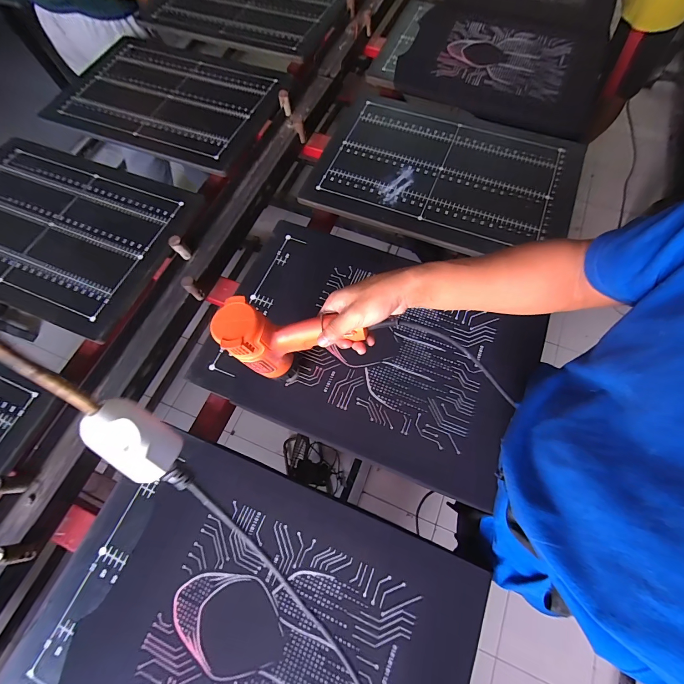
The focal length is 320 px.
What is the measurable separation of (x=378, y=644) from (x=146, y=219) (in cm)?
93.7

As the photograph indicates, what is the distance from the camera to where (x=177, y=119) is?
3.079ft

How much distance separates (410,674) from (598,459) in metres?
0.406

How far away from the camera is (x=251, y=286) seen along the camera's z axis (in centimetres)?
68.7

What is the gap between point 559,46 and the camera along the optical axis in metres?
0.949

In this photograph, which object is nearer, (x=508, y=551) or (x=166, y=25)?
(x=508, y=551)

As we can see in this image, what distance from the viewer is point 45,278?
736 mm

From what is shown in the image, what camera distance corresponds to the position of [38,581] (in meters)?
1.295

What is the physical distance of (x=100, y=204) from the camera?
0.813 metres

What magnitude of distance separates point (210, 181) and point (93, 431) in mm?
803

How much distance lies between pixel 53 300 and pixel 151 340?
25.7cm

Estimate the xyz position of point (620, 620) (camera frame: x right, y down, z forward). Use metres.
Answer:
(0.209, 0.208, 0.231)

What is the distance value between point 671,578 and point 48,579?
193.4cm

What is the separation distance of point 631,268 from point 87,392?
0.817 meters

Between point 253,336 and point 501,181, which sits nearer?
point 253,336

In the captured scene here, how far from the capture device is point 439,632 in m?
0.454

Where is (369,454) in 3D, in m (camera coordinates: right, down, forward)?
(0.048, 0.192, 0.547)

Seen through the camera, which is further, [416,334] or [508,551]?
[416,334]

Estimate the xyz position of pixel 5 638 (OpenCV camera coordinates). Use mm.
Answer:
(-1221, 1082, 1230)

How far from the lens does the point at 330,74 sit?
3.147 feet

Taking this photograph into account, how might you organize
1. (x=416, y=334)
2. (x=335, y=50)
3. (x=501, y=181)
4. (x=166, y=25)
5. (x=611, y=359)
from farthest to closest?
(x=166, y=25)
(x=335, y=50)
(x=501, y=181)
(x=416, y=334)
(x=611, y=359)

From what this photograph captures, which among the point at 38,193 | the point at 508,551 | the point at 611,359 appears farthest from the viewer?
the point at 38,193

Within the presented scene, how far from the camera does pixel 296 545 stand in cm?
50.5
